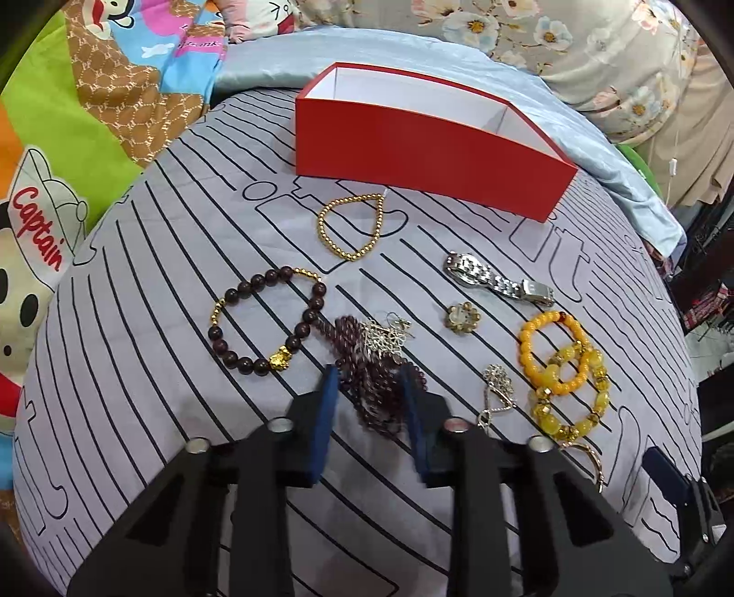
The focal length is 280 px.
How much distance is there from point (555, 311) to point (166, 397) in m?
0.239

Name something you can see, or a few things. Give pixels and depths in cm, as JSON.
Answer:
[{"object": "red box", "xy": [413, 151], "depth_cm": 18.4}]

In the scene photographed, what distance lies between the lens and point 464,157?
0.182m

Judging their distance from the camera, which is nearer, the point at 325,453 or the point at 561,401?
the point at 325,453

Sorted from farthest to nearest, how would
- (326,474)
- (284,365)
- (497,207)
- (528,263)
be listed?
1. (497,207)
2. (528,263)
3. (284,365)
4. (326,474)

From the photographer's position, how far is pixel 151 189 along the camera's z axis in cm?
17.7

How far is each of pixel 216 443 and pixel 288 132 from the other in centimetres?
27.7

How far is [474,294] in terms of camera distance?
0.168m

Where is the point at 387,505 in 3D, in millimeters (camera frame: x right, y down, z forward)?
(9, 90, 98)

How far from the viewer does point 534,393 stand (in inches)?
5.37

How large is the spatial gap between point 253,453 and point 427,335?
0.354ft

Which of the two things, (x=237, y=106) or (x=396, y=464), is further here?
(x=237, y=106)

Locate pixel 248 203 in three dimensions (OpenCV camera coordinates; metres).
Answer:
(-0.084, -0.067, 0.180)

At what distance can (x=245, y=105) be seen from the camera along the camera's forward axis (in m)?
0.288

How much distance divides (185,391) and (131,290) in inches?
3.14

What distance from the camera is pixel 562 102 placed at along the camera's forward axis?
76.3 cm

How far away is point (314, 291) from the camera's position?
14.6 centimetres

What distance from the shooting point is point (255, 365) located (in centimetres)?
12.2
